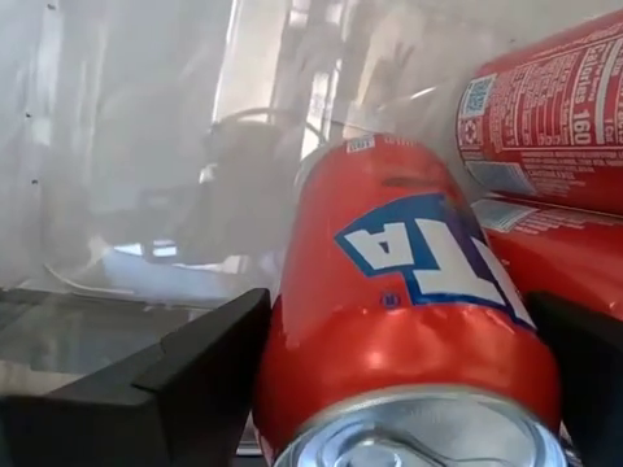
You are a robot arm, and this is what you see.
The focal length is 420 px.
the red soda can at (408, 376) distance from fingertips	0.04 metres
